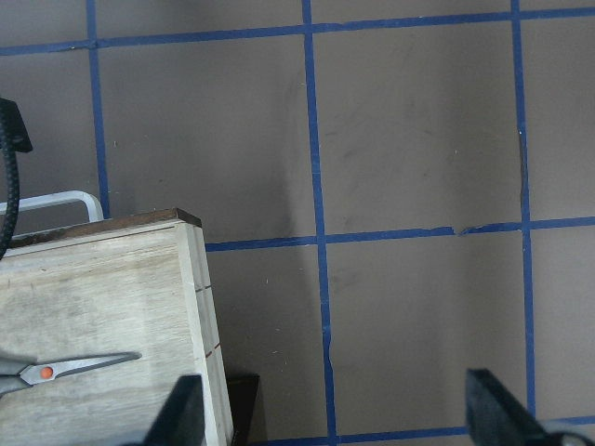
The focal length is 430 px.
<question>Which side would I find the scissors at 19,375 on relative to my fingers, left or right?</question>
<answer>left</answer>
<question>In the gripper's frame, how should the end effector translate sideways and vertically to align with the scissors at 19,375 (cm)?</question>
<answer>left 25.9; down 9.7</answer>
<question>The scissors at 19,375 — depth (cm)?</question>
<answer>37.7</answer>
